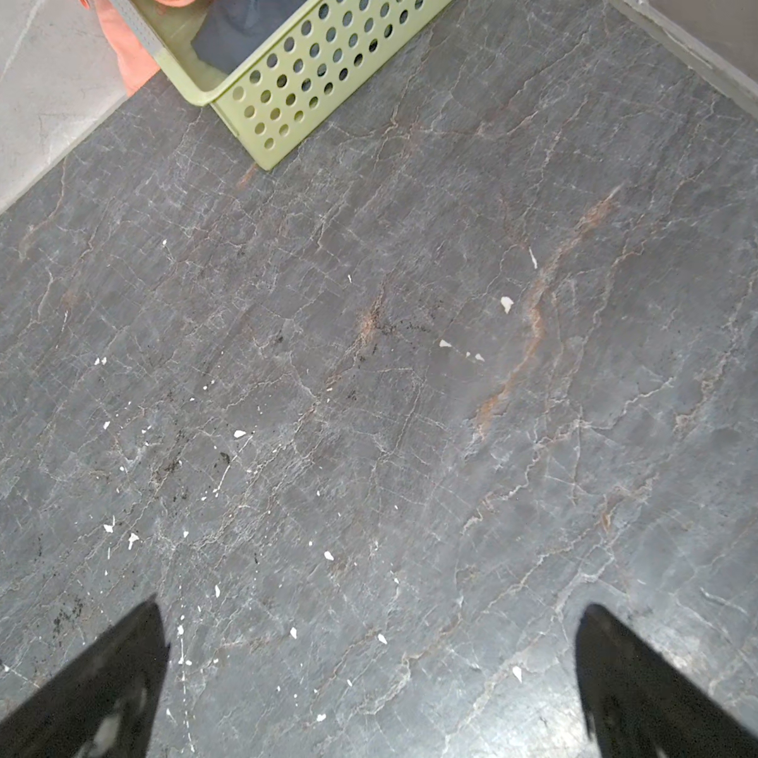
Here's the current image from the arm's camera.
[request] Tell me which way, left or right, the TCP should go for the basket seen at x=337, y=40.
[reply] Left.
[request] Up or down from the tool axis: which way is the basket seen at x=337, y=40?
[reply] Up.
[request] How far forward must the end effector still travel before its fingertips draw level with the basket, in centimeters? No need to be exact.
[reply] 31 centimeters.
